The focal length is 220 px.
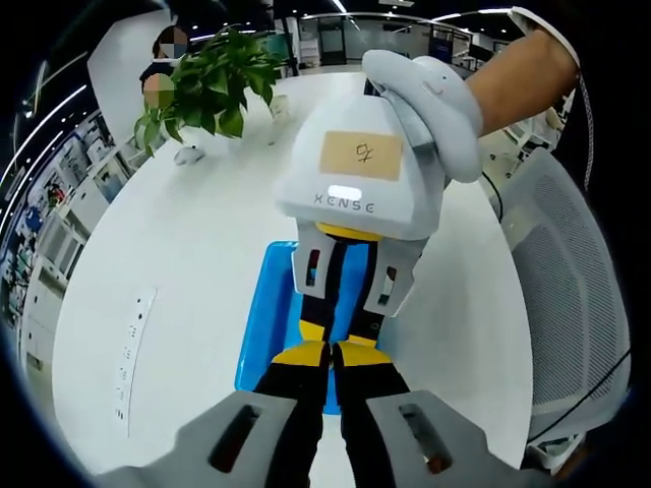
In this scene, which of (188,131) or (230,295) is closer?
(230,295)

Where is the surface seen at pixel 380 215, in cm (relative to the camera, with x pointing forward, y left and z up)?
(6.2, -1.5, 0.9)

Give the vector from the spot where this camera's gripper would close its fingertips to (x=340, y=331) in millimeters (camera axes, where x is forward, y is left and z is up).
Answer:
(104, -8, -37)

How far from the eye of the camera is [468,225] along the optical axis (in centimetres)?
29.5

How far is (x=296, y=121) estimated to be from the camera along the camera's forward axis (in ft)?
1.904

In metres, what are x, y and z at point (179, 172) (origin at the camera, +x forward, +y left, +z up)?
(0.493, 0.442, 0.211)

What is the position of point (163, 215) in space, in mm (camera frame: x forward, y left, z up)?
(383, 384, 67)

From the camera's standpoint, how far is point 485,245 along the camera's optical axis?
269 mm

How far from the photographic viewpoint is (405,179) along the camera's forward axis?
6.0cm

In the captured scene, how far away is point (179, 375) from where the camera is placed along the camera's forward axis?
7.43 inches

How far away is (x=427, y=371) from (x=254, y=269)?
0.251 metres

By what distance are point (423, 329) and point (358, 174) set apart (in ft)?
0.708

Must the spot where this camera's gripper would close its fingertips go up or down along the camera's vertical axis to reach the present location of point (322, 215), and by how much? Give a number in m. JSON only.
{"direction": "up", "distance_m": 0.068}

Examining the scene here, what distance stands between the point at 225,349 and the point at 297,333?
0.095 meters

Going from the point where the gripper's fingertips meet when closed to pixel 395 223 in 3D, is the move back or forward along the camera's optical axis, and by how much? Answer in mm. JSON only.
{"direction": "back", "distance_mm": 53}

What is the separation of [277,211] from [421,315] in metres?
0.264

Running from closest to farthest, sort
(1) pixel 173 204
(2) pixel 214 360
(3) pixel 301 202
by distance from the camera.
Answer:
(3) pixel 301 202, (2) pixel 214 360, (1) pixel 173 204

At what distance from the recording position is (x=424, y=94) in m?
0.051

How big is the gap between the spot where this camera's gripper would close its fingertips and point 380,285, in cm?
4.9

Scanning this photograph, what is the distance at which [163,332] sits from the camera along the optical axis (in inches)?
8.81

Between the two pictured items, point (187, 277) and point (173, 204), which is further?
point (173, 204)

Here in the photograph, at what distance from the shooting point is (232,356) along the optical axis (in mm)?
210

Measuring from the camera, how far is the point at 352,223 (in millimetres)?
69

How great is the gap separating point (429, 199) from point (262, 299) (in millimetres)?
187

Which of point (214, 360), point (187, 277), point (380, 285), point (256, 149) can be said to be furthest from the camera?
point (256, 149)

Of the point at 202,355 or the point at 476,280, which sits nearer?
the point at 202,355
